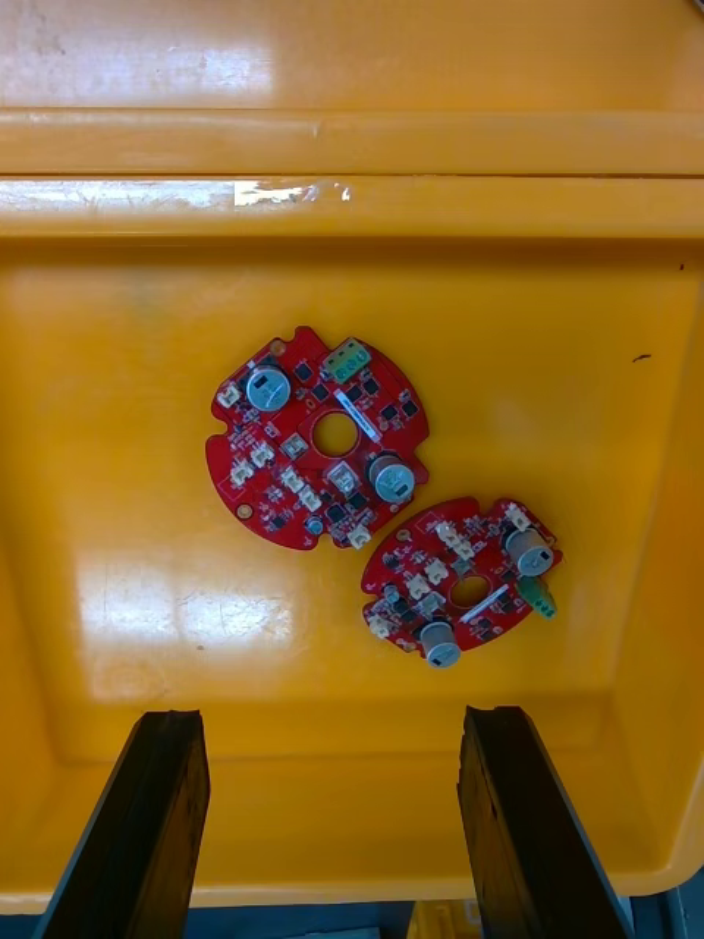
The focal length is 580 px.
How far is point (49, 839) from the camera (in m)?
0.283
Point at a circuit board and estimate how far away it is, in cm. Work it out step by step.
Position in the image: (267, 464)
Opposite edges: (238, 517), (394, 366)
Apparent size = √((394 − 238)² + (517 − 366)²) = 217 px
Real size ≈ 9.1 cm
Depth = focal length × real size / apparent size = 580 × 9.1 / 217 = 24.3 cm
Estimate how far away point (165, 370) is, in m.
0.235
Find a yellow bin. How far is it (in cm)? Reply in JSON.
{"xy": [534, 229], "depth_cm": 15.9}
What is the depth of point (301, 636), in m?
0.286
